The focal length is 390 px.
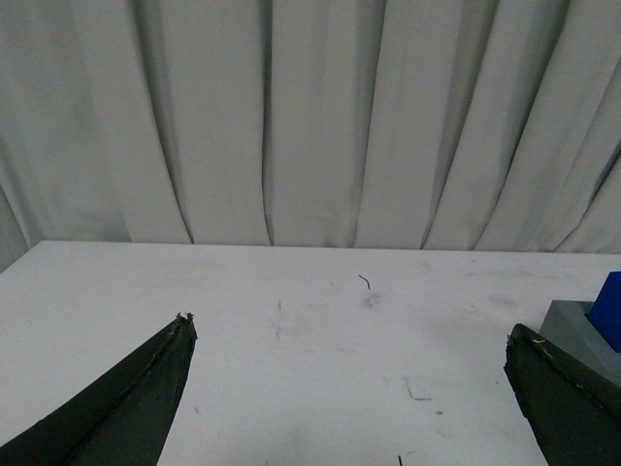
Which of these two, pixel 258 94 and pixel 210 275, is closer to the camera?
pixel 258 94

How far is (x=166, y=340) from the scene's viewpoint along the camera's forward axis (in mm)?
86

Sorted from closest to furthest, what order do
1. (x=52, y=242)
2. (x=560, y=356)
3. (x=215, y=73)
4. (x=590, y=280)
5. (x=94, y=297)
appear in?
(x=560, y=356) → (x=215, y=73) → (x=94, y=297) → (x=590, y=280) → (x=52, y=242)

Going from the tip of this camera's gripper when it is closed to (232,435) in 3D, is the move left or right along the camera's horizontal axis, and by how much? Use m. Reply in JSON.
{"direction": "left", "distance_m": 0.079}

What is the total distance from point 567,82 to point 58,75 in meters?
0.608

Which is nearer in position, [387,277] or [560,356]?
[560,356]

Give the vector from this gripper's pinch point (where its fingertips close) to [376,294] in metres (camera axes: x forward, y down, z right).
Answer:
(0.424, 0.055, 0.082)

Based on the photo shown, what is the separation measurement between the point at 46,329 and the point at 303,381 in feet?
1.030

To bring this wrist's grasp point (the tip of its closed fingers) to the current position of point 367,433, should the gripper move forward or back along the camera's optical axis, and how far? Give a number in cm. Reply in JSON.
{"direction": "forward", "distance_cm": 25.4}

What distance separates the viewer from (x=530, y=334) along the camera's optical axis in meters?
0.091

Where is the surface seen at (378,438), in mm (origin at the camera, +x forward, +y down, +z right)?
(351, 182, 63)

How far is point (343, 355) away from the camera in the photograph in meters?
0.434

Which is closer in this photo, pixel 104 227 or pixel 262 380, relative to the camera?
pixel 262 380

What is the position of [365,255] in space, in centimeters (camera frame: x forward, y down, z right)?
(60.0, 2.7, 8.5)

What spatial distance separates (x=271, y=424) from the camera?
1.180ft

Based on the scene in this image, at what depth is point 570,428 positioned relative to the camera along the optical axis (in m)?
0.078

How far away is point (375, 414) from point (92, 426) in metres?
0.352

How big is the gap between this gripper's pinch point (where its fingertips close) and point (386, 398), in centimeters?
32.5

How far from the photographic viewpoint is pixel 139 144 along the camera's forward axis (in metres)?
0.498

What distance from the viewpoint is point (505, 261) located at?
0.606m

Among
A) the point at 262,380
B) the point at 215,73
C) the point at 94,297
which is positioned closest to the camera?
the point at 262,380

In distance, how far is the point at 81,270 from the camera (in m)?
0.554

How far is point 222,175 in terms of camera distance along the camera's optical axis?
531mm

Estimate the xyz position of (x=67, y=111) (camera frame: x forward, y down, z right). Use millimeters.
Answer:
(490, -163, -310)

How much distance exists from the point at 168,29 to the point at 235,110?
11.0cm

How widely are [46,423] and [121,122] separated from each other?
49.2cm

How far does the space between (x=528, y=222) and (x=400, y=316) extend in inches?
10.57
